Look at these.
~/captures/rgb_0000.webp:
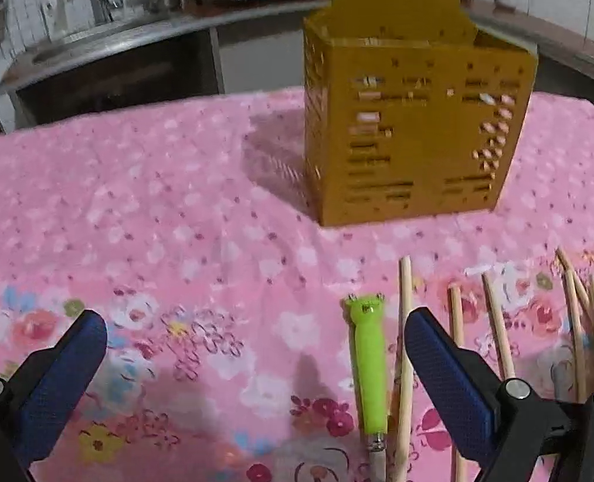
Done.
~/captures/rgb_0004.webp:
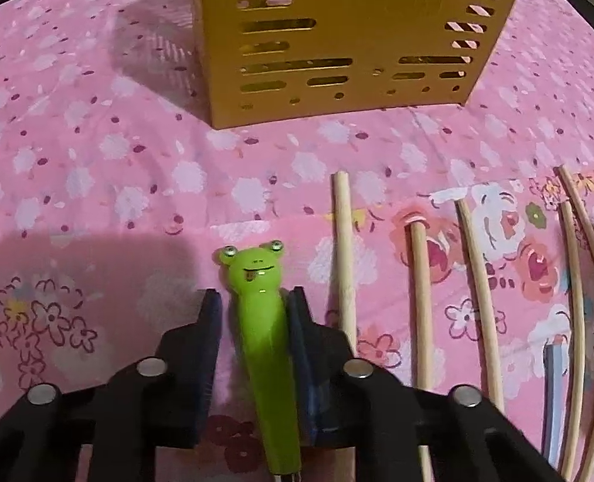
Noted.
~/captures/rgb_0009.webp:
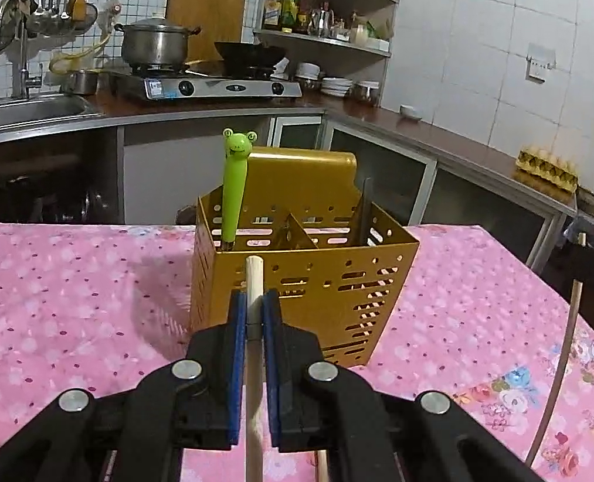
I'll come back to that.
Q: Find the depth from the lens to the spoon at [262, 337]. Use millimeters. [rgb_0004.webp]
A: 110
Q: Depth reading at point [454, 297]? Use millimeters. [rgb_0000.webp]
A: 207
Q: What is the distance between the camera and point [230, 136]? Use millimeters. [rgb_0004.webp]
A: 158
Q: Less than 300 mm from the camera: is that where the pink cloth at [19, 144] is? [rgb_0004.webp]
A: Yep
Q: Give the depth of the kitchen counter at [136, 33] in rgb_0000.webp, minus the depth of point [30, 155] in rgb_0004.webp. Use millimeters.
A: 621
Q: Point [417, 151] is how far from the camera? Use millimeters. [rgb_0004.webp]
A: 167
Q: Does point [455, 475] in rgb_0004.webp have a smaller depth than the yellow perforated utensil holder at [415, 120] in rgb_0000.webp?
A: Yep
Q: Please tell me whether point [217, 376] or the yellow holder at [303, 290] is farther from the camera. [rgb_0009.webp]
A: yellow holder at [303, 290]
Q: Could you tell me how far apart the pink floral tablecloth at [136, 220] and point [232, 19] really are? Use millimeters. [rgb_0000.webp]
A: 850
